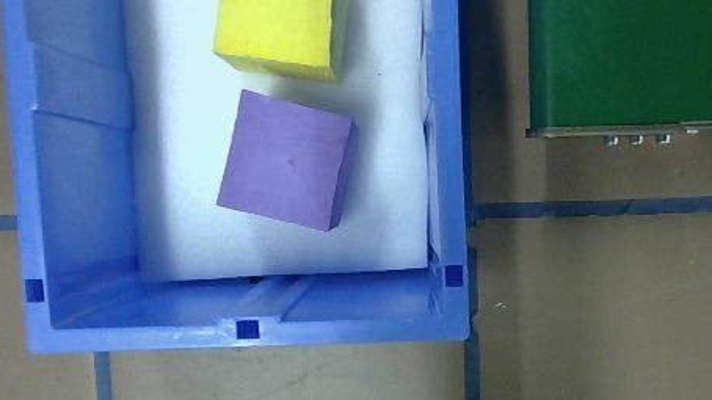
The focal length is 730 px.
Input: how far apart the blue bin near (68, 187) and the purple block near (286, 160)
Output: about 10.5 centimetres
Input: is the purple block near (286, 160) thinner than 10 centimetres across
(Y/N)
Output: Y
Input: How far does the yellow block near (279, 3) lie from the point of view of this shot?
Output: about 36.3 centimetres
